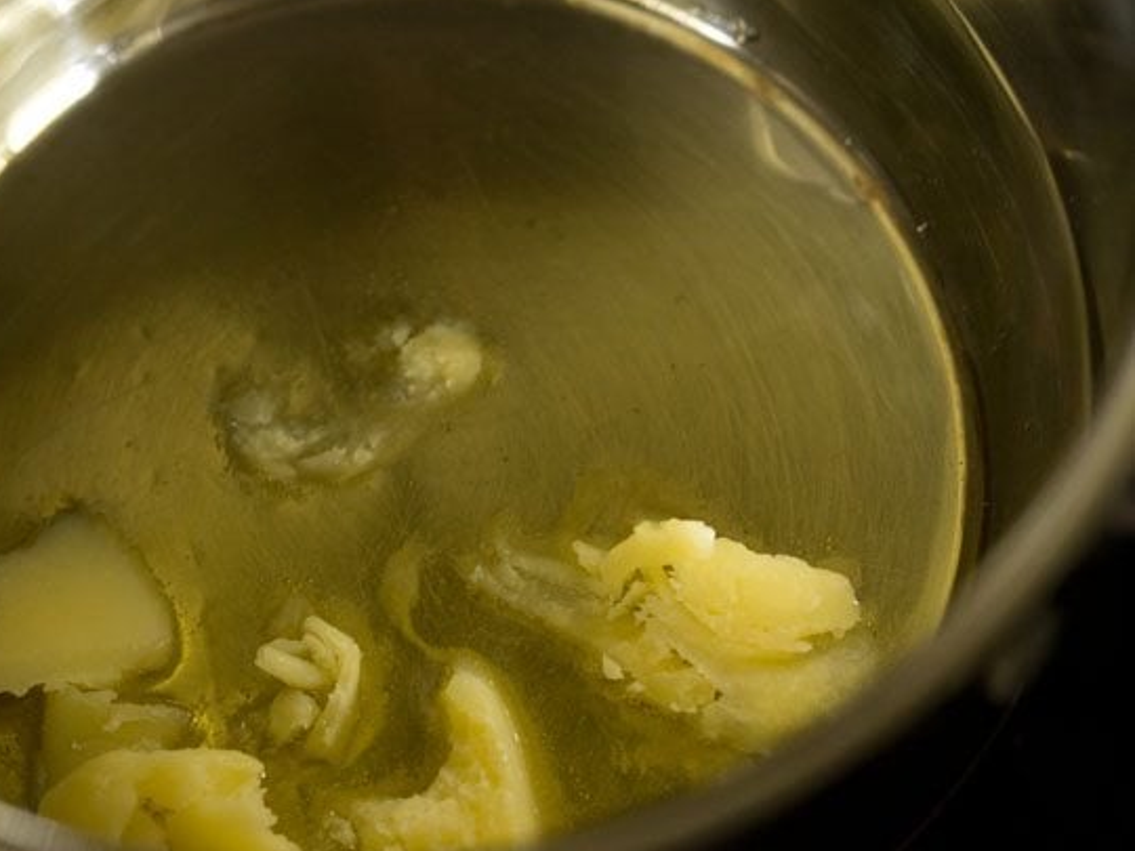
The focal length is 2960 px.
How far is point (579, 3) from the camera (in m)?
0.463
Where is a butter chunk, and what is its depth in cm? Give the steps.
Position in the image: (698, 625)
Edges: (471, 566), (867, 671)
Size in pixels = √((867 − 471)² + (671 − 566)²) = 410 px
Actual size ≈ 5.3 cm
Depth = focal length × actual size / size in pixels = 2960 × 5.3 / 410 = 38.3 cm
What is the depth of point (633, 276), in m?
0.431
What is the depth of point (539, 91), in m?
0.451
